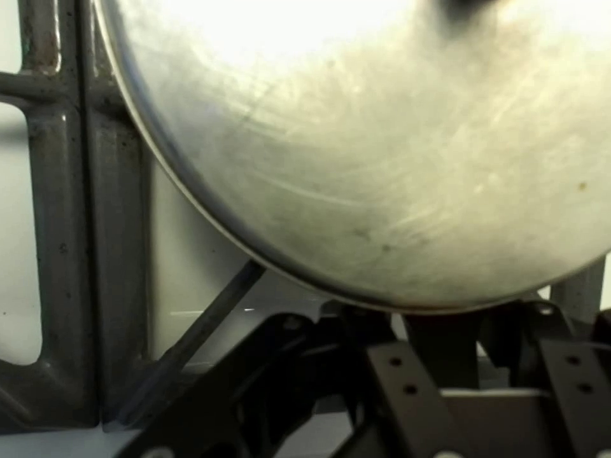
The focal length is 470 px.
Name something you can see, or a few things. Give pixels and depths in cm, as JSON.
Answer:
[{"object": "grates", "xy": [58, 210], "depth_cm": 17.9}]

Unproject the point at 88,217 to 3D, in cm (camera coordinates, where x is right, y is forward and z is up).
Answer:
(-8.2, 18.4, 0.4)

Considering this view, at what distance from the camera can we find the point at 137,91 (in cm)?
9.3

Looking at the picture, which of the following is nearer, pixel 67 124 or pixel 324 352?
pixel 324 352

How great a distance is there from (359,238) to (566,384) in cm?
4.9

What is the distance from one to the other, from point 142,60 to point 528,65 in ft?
0.26

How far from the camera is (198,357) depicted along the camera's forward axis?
21.6cm

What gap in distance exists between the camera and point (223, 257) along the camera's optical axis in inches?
8.58

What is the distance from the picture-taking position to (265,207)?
0.10 meters

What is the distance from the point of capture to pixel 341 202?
99mm

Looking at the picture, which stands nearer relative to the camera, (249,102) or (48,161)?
(249,102)

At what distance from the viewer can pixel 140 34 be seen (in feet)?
0.30

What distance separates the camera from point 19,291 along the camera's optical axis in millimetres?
214

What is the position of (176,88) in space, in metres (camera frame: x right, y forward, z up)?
(-0.025, 0.093, 0.027)

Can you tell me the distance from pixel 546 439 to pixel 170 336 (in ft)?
0.56

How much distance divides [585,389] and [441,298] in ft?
0.11

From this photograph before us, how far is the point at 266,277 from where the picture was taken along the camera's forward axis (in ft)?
0.71

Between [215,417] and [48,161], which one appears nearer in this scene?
[215,417]
